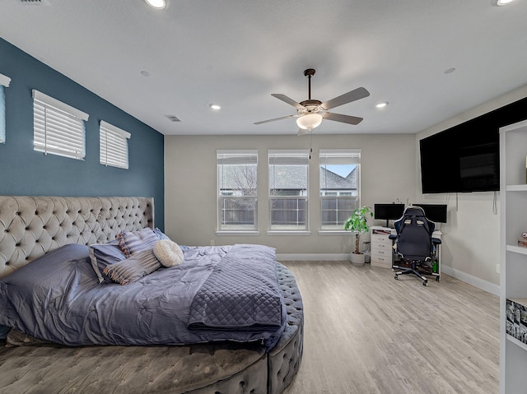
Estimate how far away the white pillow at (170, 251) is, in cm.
243.4
